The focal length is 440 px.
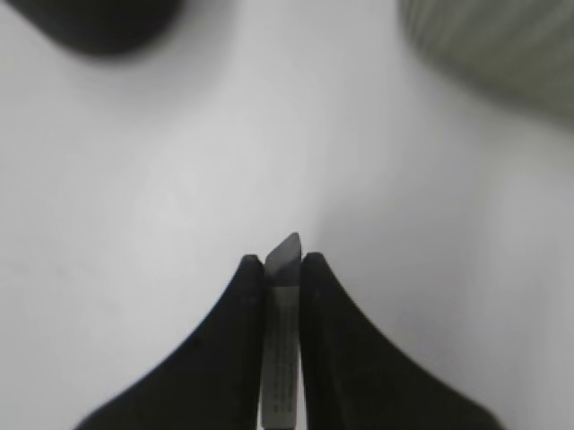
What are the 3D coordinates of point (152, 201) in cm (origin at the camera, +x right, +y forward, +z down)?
(-5.6, 18.0, 0.1)

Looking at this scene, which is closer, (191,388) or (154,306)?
(191,388)

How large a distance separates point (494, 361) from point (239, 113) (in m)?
0.151

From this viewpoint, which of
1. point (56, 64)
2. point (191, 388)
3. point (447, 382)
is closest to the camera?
point (191, 388)

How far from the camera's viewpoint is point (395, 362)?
7.2cm

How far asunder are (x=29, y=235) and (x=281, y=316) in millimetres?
126

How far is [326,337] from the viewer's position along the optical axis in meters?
0.080

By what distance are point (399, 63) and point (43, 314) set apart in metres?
0.178

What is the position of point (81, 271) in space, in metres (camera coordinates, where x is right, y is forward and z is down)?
(-0.086, 0.182, 0.030)

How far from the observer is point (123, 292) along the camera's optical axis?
18.4cm

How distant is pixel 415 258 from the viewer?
18.7 centimetres

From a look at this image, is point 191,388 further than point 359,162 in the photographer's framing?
No

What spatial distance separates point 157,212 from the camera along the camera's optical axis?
18.1cm

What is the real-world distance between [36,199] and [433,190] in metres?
0.162

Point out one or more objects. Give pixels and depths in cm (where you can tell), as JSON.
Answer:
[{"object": "basket", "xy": [503, 46], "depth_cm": 16.4}, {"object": "grey eraser", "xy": [284, 255]}, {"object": "pen holder", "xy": [98, 21], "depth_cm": 16.7}]

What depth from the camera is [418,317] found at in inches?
7.45

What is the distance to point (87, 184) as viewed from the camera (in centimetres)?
17.9

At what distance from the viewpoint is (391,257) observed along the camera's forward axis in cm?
18.7
